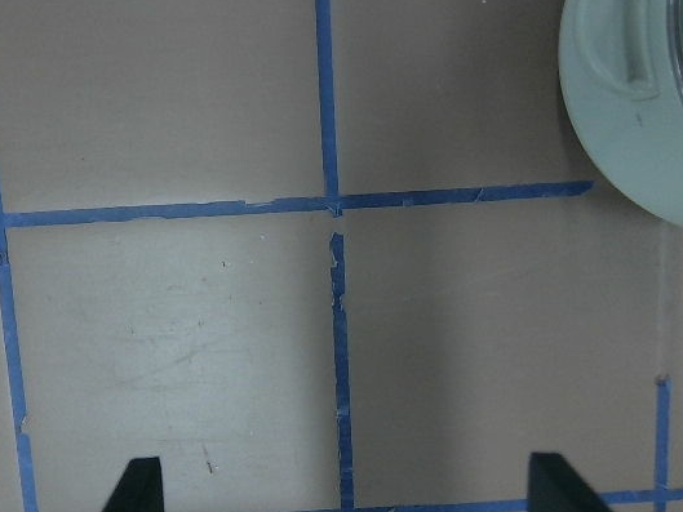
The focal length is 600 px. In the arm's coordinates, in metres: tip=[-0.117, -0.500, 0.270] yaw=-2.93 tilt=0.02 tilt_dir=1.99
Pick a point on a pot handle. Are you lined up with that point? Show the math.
Pot handle: at (626, 19)
Spot straight below the gripper: (309, 285)
Offset right in the picture ≈ 0.172 m
Offset up in the picture ≈ 0.163 m
Picture right, in the arm's axes = (cos(yaw), sin(yaw)) = (cos(-2.93), sin(-2.93)) = (-0.978, -0.210)
Picture up, in the arm's axes = (-sin(yaw), cos(yaw)) = (0.210, -0.978)
Move = offset right × picture right + offset up × picture up = 0.172 × (-0.978, -0.210) + 0.163 × (0.210, -0.978) = (-0.134, -0.196) m
Goal = tip + move = (-0.117, -0.500) + (-0.134, -0.196) = (-0.251, -0.696) m
Length of the move = √((-0.134)² + (-0.196)²) = 0.237 m
Lined up (within 0.02 m)? 0.237 ≥ 0.02, so no
